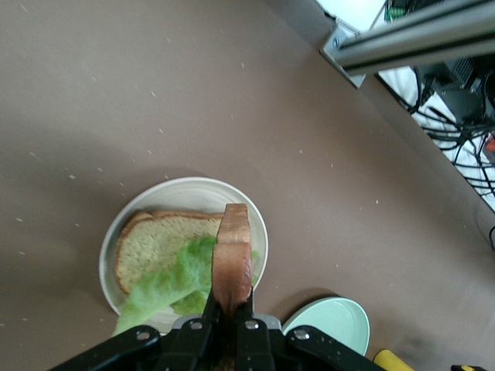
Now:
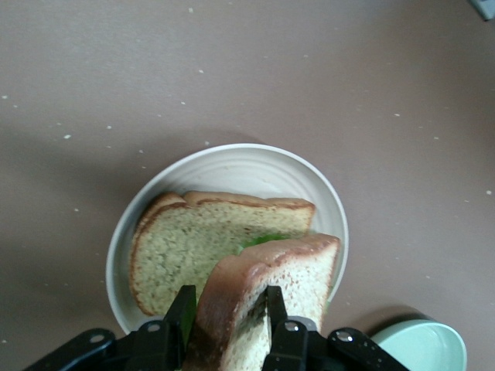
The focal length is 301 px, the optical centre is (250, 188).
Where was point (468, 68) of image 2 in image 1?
[349, 118]
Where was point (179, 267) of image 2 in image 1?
[148, 261]
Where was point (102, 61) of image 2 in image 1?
[96, 128]
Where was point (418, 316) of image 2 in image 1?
[332, 295]
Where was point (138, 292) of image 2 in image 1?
[120, 278]
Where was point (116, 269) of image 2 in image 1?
[106, 263]
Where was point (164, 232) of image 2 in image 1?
[138, 237]
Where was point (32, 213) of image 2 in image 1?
[48, 228]
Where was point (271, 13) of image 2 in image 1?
[207, 92]
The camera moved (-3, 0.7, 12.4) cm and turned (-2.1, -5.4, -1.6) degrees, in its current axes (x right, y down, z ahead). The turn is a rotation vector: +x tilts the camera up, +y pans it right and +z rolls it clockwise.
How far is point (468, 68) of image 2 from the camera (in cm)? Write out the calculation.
Match in image 1: (349, 118)
Lens distortion: small
With the camera's turn undone = (349, 118) rotated by (2.1, 5.4, 1.6) degrees = (385, 107)
Shift in x = 385 − 468 = -83 px
Pixels from centre = 385 − 250 = 135 px
Depth = (focal length × move right − pixels from centre × move ahead) / shift = (301 × (-3) − 135 × 12.4) / (-83) = (-903 − 1674) / (-83) = -2577 / (-83) = 31.0 cm
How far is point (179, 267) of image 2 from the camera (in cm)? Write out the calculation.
Match in image 1: (148, 261)
Lens distortion: small
With the camera's turn undone = (148, 261) rotated by (2.1, 5.4, 1.6) degrees = (178, 245)
Shift in y = 245 − 267 = -22 px
Pixels from centre = 245 − 188 = 57 px
Depth = (focal length × move down − pixels from centre × move ahead) / shift = (301 × 0.7 − 57 × 12.4) / (-22) = (210.7 − 706.8) / (-22) = -496.1 / (-22) = 22.6 cm
